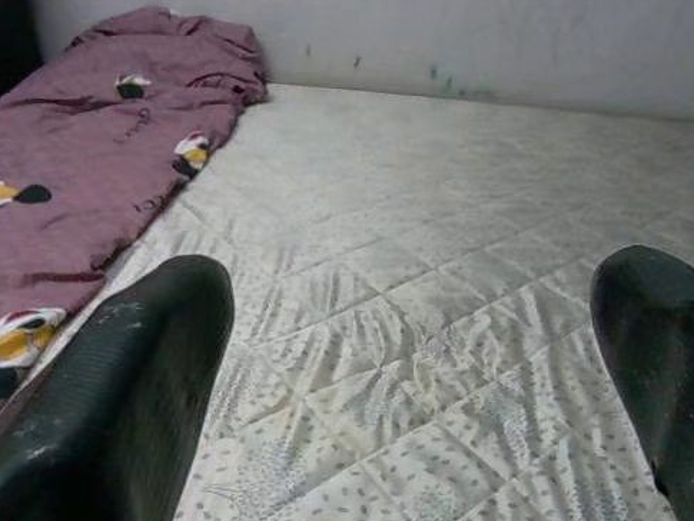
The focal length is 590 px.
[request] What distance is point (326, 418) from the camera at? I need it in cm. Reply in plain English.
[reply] The distance from the camera to point (326, 418) is 58 cm.
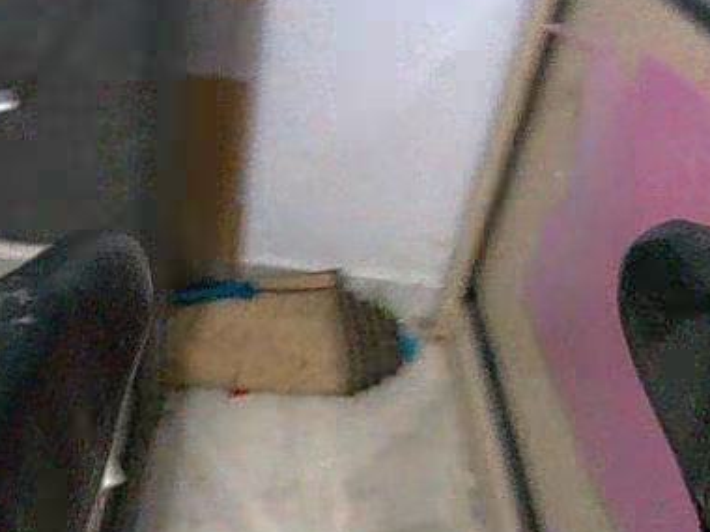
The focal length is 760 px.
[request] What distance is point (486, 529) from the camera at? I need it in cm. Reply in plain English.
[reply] The distance from the camera to point (486, 529) is 106 cm.
